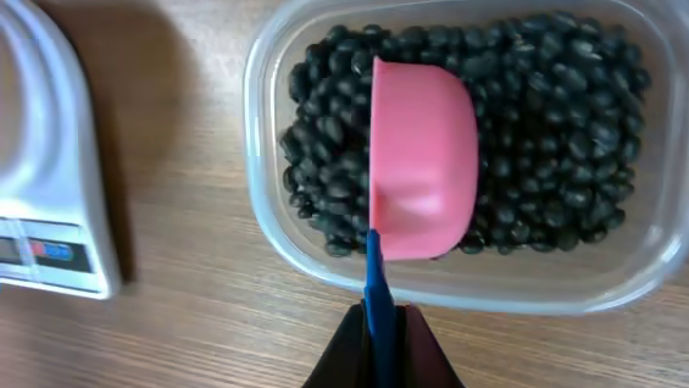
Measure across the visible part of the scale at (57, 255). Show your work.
True size ≈ 19.2 cm
Opposite edges: (60, 32), (60, 292)
Size in pixels = 292 − 32 = 260 px
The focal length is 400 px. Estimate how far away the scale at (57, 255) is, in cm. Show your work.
Depth = focal length × true size ÷ size in pixels = 400 × 19.2 ÷ 260 = 29.5 cm
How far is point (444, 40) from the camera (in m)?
0.15
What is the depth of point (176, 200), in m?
0.27
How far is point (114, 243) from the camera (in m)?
0.30
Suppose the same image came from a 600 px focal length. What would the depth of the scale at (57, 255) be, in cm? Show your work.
Depth = focal length × true size ÷ size in pixels = 600 × 19.2 ÷ 260 = 44.3 cm
